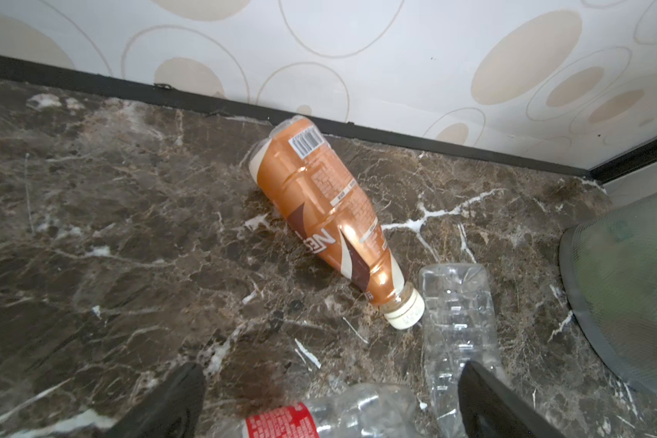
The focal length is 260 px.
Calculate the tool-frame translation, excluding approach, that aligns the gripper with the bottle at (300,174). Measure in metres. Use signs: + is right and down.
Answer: -0.017, -0.044
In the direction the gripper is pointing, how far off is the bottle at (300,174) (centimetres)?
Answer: 10.2
